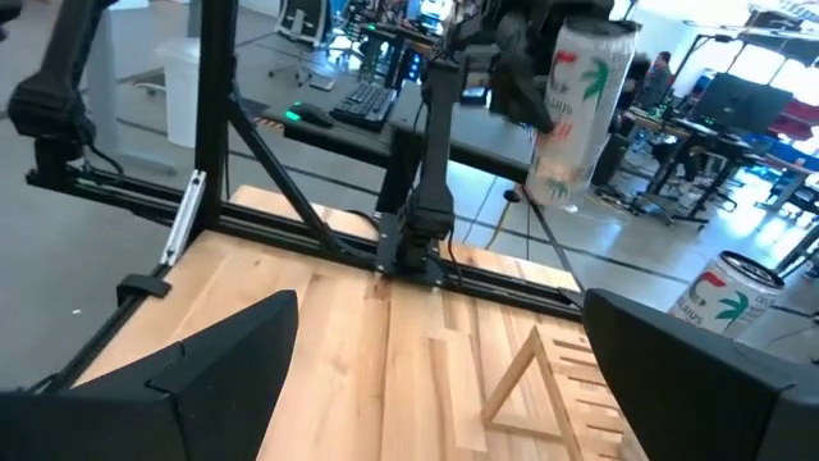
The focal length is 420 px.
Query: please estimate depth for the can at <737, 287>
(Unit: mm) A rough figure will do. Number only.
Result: 361
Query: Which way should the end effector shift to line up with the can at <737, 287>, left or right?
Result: right
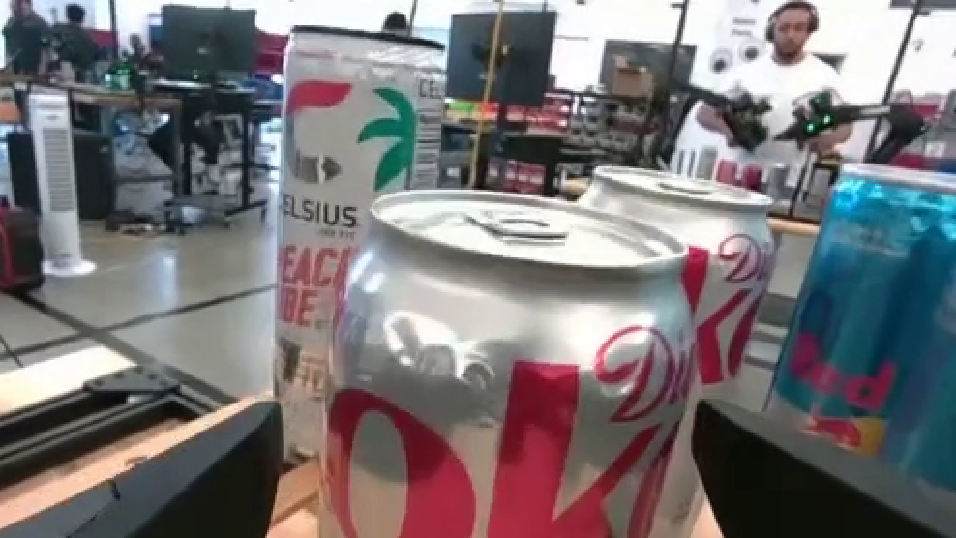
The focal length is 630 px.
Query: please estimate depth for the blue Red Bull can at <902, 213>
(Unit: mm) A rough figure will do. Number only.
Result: 160
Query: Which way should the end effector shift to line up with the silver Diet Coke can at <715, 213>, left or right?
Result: right
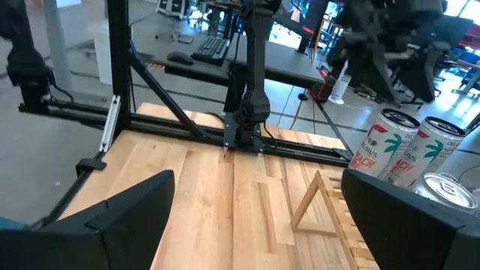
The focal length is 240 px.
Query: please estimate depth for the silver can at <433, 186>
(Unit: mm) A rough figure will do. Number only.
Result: 285
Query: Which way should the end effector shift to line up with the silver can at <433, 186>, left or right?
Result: right
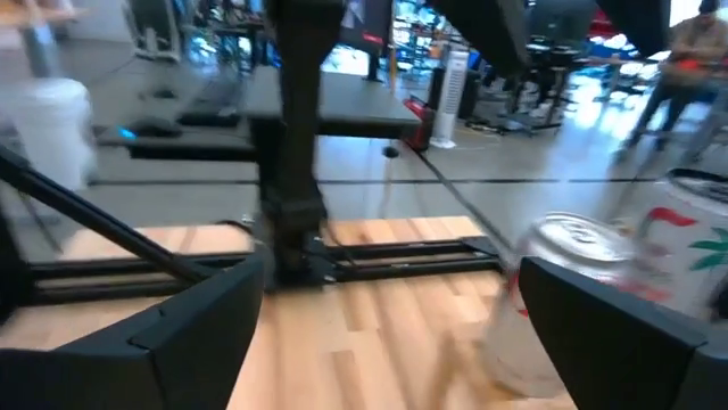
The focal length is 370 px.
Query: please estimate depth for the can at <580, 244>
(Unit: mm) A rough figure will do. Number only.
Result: 222
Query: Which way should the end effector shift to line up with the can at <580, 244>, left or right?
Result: right
